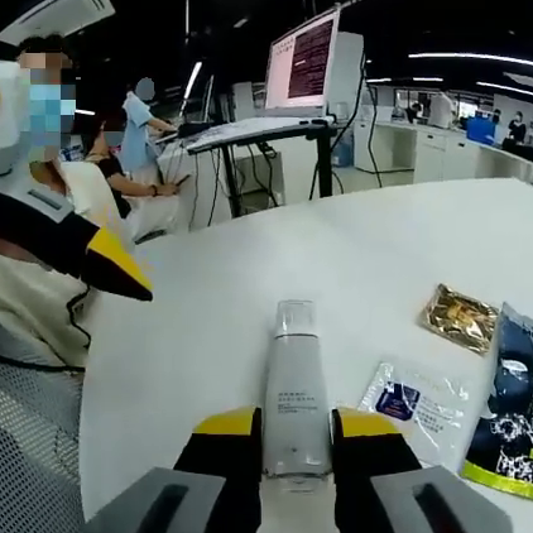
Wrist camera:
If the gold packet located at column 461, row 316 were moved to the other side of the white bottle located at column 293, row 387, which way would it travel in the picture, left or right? left
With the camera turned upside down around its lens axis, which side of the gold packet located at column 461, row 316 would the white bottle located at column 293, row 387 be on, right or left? right
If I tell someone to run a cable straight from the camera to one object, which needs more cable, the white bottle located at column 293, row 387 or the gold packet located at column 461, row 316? the gold packet
